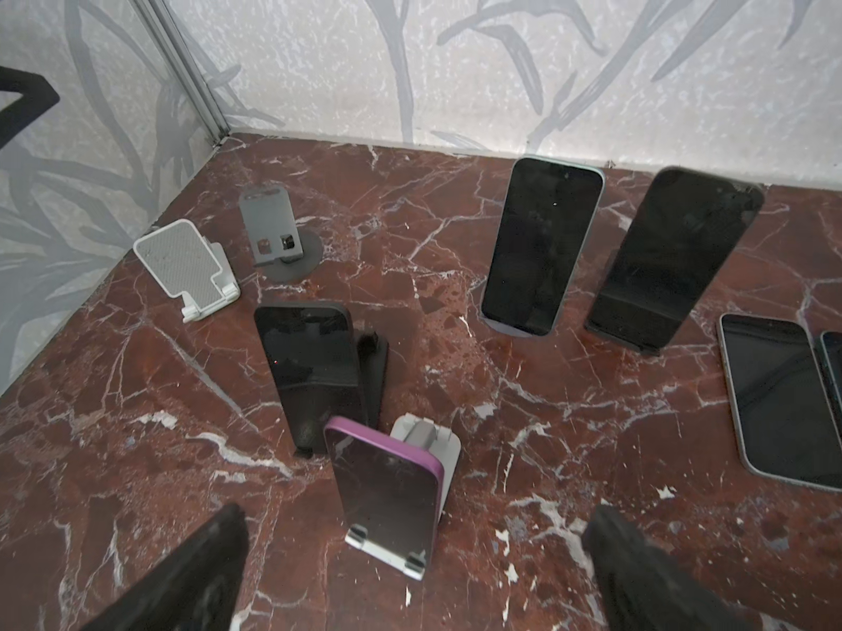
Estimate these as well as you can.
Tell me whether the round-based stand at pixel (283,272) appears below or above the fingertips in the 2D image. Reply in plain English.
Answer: In the 2D image, the round-based stand at pixel (283,272) is above the fingertips.
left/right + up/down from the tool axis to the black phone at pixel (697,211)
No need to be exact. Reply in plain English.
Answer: 22 centimetres to the right and 3 centimetres up in the end effector's frame.
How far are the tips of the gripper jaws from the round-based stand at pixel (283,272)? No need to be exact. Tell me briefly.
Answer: 42 centimetres in a straight line.
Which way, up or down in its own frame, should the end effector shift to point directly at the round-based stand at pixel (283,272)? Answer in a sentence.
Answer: In gripper coordinates, pointing straight at the round-based stand at pixel (283,272) requires the gripper to move down.
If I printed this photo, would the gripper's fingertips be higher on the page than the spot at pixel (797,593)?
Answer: Yes.
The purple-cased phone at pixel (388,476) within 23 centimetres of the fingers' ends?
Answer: Yes.
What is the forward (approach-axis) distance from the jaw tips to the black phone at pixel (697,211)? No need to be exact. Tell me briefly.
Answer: Looks like 21 centimetres.
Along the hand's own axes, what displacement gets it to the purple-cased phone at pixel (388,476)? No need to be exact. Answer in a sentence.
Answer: The TCP reaches the purple-cased phone at pixel (388,476) after a tool-frame translation of 1 centimetre to the left, 8 centimetres down and 8 centimetres forward.
